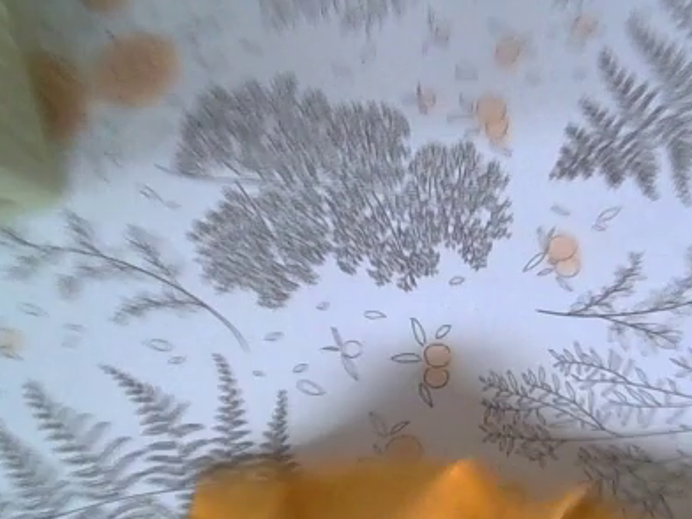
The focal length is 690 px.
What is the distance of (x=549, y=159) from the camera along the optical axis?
0.854ft

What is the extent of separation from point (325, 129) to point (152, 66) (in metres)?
0.075

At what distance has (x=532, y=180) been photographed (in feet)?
0.851

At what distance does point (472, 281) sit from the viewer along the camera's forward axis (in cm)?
25.5

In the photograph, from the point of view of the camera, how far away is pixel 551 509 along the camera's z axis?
0.760 feet

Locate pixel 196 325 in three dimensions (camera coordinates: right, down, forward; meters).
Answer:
(-0.056, 0.025, 0.263)

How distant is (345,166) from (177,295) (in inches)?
3.17

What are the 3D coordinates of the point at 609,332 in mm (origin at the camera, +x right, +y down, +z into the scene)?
(97, 27, 246)

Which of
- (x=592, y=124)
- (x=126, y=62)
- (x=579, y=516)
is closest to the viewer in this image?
(x=579, y=516)

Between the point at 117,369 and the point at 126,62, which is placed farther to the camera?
the point at 126,62

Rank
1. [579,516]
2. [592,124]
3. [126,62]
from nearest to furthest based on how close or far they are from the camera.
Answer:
[579,516], [592,124], [126,62]

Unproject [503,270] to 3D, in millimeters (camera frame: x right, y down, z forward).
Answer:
(59, 4, 254)

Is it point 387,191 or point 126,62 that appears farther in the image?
point 126,62

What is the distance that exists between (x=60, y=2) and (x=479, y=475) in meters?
0.248

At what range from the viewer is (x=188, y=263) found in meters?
0.268

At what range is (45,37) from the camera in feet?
0.958

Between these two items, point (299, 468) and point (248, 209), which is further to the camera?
point (248, 209)

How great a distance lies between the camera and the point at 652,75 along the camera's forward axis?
26.2 centimetres

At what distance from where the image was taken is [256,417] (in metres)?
0.255

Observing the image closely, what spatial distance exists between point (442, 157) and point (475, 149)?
0.013 metres

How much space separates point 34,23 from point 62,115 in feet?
0.137

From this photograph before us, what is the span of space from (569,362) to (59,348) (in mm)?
192

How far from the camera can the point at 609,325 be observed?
0.246 meters
